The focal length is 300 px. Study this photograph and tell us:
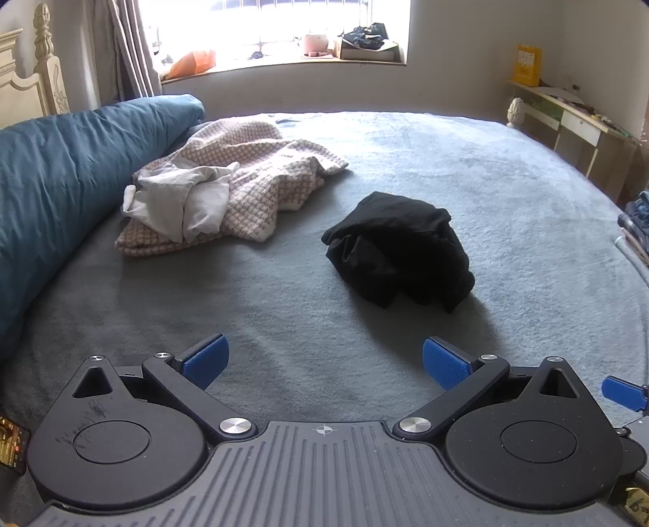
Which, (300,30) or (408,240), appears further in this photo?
(300,30)

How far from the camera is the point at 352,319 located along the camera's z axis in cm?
36.0

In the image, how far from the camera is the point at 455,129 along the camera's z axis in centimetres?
88.8

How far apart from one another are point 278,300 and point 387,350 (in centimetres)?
14.8

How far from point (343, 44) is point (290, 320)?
5.604 feet

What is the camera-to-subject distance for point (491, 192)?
58.1cm

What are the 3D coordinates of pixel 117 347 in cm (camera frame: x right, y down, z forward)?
(-27.5, 10.7, 32.4)

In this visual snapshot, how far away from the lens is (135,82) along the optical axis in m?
1.05

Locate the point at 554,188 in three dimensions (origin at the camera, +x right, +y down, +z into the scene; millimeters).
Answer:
(614, -210, 631)

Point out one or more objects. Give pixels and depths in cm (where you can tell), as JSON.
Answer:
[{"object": "pink-and-white checked garment", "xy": [260, 178], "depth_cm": 51.3}, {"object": "grey bed cover", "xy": [487, 182], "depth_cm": 61.4}, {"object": "blue duvet", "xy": [69, 170]}, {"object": "crumpled black garment", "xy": [400, 247], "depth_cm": 32.6}, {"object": "window sill", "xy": [284, 60]}]

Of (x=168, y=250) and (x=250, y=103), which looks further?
(x=250, y=103)

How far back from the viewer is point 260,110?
1.49 m

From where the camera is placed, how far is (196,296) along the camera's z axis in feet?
1.27

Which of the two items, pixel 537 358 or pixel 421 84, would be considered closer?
pixel 537 358

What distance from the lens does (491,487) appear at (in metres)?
0.04

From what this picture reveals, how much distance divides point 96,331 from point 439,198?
63.3cm

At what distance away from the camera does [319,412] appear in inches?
10.91

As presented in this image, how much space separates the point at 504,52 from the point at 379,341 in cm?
193.5
